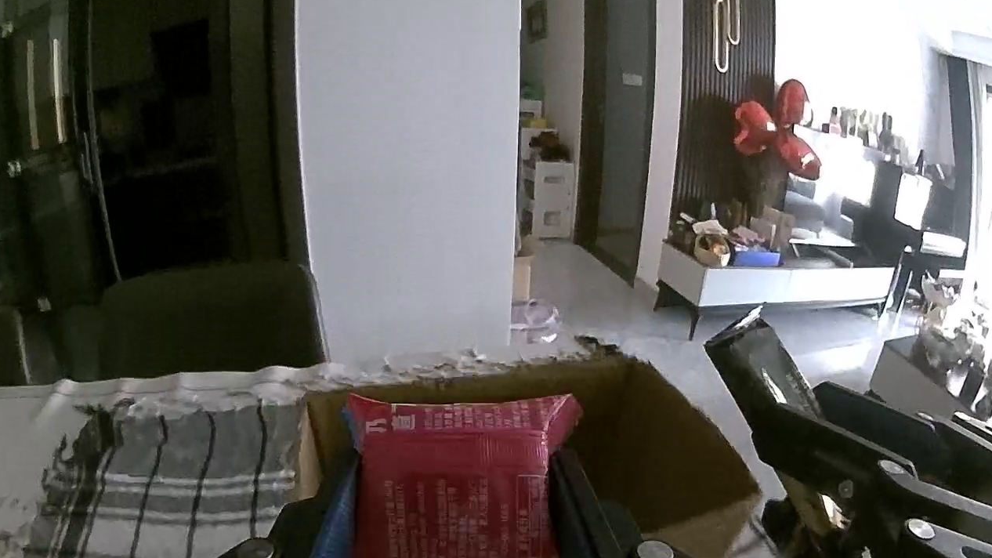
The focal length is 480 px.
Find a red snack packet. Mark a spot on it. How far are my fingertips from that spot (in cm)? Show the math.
Where the fingertips would meet: pixel (453, 464), depth: about 13.1 cm
Red snack packet: pixel (457, 487), depth: about 10.7 cm
Forward = object depth - fingertip depth = 10.7 - 13.1 = -2.4 cm
Right of the fingertips: about 0.1 cm
Down from the fingertips: about -0.1 cm
Total distance = sqrt(forward^2 + right^2 + down^2) = sqrt((-2.4)^2 + 0.1^2 + (-0.1)^2) = 2.4 cm
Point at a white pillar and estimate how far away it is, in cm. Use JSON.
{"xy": [409, 79], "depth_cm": 112.3}
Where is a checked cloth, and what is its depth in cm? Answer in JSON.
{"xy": [171, 472], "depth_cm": 41.4}
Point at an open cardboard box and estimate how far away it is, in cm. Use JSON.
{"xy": [680, 433], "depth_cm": 28.2}
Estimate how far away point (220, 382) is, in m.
0.560
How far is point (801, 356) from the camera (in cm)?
202.9
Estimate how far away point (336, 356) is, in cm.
145.4
